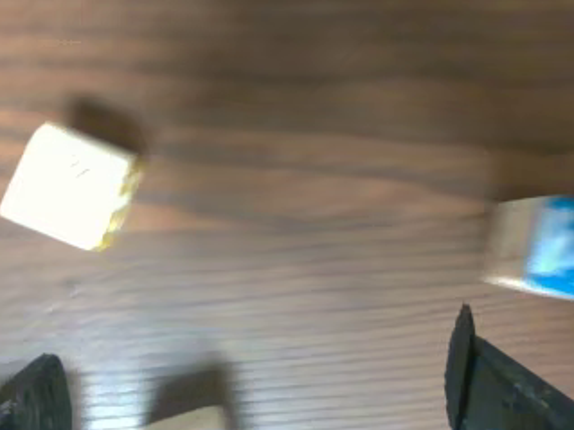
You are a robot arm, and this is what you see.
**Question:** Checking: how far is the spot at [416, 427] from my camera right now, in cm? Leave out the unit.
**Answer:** 21.3

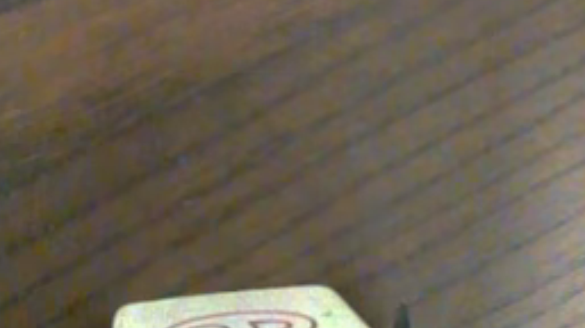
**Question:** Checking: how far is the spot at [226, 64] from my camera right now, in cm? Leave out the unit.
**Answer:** 9.6

